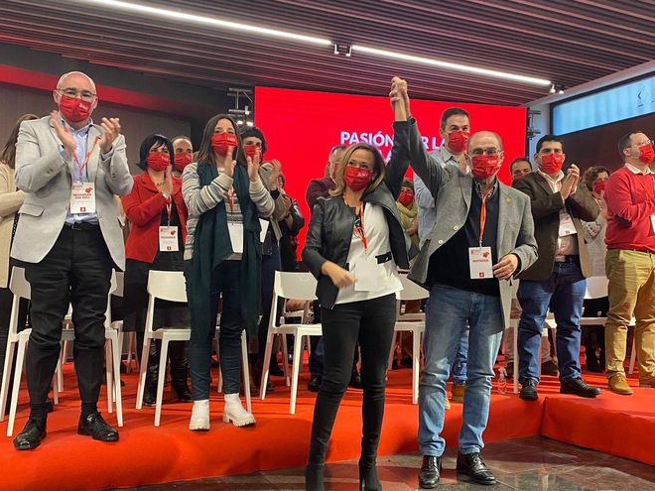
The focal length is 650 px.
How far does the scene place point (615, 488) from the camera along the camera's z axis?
287 centimetres

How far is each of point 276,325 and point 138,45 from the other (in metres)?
3.91

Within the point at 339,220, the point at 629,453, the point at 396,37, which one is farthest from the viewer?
the point at 396,37

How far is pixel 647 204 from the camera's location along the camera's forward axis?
154 inches

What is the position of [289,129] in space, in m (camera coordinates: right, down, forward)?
(-0.44, -1.34, 7.57)

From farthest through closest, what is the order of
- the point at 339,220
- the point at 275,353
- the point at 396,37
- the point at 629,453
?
the point at 396,37
the point at 275,353
the point at 629,453
the point at 339,220

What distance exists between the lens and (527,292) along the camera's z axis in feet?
12.3

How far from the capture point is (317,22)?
6149 mm

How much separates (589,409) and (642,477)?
0.56 m

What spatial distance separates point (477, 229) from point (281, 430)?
53.5 inches

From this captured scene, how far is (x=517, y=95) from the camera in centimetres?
812

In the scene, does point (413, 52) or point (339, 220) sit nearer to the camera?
point (339, 220)

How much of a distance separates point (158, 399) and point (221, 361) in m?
0.34

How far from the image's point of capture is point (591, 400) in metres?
3.71

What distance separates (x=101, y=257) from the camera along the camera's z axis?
9.58ft

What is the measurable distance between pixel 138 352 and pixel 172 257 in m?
0.80

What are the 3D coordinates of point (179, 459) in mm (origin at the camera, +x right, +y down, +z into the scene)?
(-659, 955, 2957)

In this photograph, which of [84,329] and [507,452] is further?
[507,452]

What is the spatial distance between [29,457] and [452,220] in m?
1.98

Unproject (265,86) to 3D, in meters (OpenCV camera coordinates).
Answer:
(-0.74, -1.90, 7.86)

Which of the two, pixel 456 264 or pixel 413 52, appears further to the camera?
pixel 413 52

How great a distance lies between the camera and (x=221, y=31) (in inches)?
248

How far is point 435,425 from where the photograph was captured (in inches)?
111
